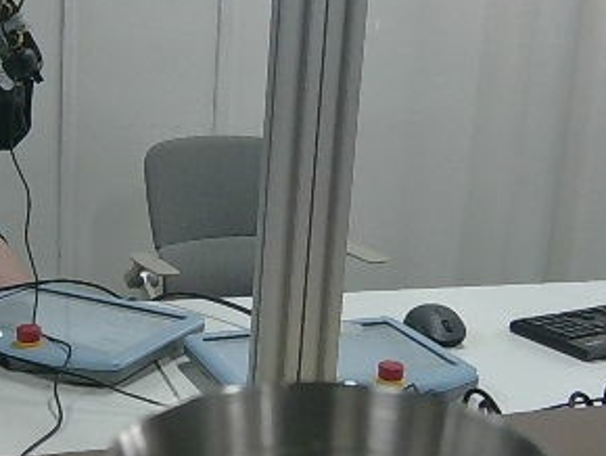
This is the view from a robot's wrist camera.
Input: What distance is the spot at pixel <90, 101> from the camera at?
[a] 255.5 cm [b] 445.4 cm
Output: a
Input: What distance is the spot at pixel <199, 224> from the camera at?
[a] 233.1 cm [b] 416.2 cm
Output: a
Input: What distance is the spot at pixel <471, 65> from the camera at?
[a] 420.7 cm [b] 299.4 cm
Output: b
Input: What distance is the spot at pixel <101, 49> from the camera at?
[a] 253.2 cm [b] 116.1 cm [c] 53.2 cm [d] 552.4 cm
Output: a
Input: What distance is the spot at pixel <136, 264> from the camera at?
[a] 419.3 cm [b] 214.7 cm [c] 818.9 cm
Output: b
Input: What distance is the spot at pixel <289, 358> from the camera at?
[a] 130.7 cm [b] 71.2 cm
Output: b
